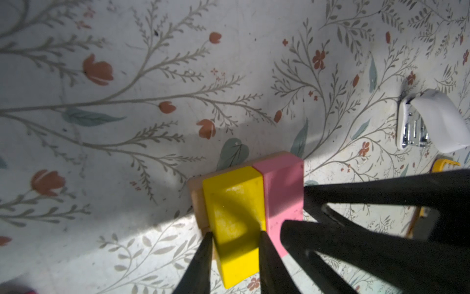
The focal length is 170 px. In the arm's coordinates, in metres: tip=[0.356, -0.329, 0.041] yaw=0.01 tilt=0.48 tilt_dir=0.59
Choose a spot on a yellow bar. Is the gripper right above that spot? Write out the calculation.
Yellow bar: pixel (234, 203)
Going straight down, the gripper lands at: (233, 242)
Error right in the picture ≈ -0.003 m
Error up in the picture ≈ 0.026 m
Picture right, in the arm's axes = (cos(yaw), sin(yaw)) = (cos(0.01), sin(0.01)) = (1.000, 0.010)
Picture up, in the arm's axes = (-sin(yaw), cos(yaw)) = (-0.010, 1.000)
Move = error right × picture right + error up × picture up = -0.003 × (1.000, 0.010) + 0.026 × (-0.010, 1.000) = (-0.003, 0.026) m
New position = tip + move = (0.356, -0.329) + (-0.003, 0.026) = (0.353, -0.303) m
Length of the move = √((-0.003)² + 0.026²) = 0.026 m
Lined up (within 0.02 m)? 0.026 ≥ 0.02, so no
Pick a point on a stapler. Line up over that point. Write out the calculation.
Stapler: pixel (412, 127)
Going straight down, the gripper lands at: (233, 242)
Error right in the picture ≈ 0.214 m
Error up in the picture ≈ 0.052 m
Picture right, in the arm's axes = (cos(yaw), sin(yaw)) = (cos(0.01), sin(0.01)) = (1.000, 0.010)
Picture up, in the arm's axes = (-sin(yaw), cos(yaw)) = (-0.010, 1.000)
Move = error right × picture right + error up × picture up = 0.214 × (1.000, 0.010) + 0.052 × (-0.010, 1.000) = (0.213, 0.054) m
New position = tip + move = (0.356, -0.329) + (0.213, 0.054) = (0.569, -0.275) m
Length of the move = √(0.213² + 0.054²) = 0.220 m
Lined up already (within 0.02 m)? 0.220 ≥ 0.02, so no
